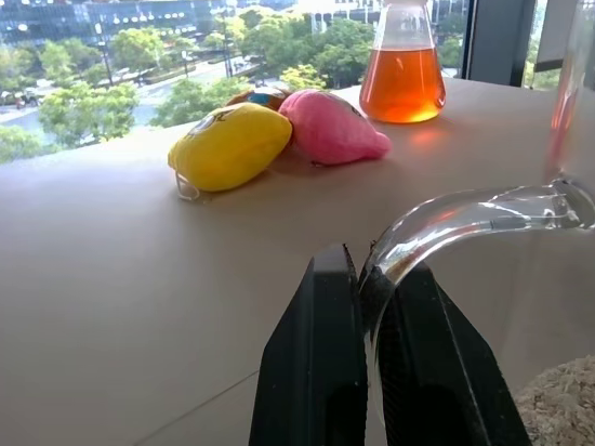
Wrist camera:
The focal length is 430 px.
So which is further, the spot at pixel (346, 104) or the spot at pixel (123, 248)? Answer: the spot at pixel (346, 104)
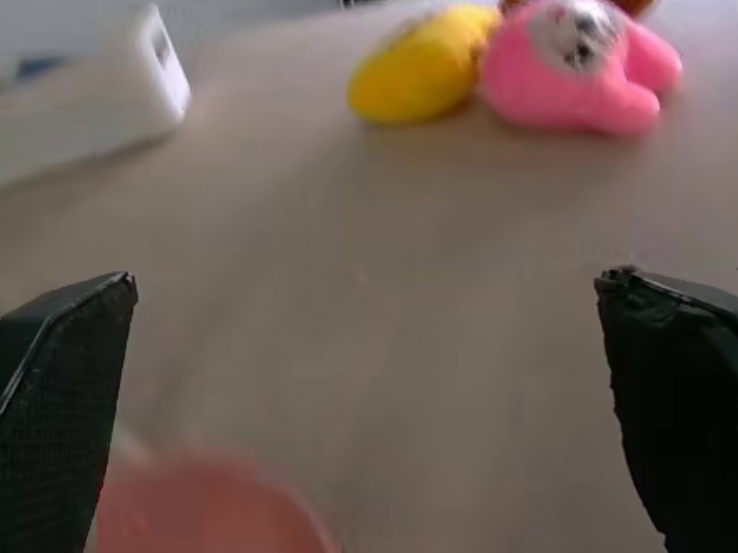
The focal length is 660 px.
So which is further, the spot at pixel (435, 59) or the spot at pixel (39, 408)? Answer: the spot at pixel (435, 59)
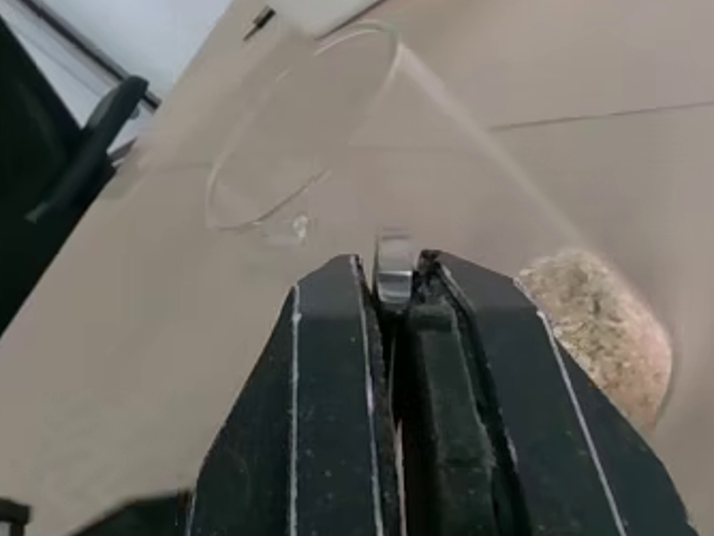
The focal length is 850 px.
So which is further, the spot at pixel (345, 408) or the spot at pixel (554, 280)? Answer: the spot at pixel (554, 280)
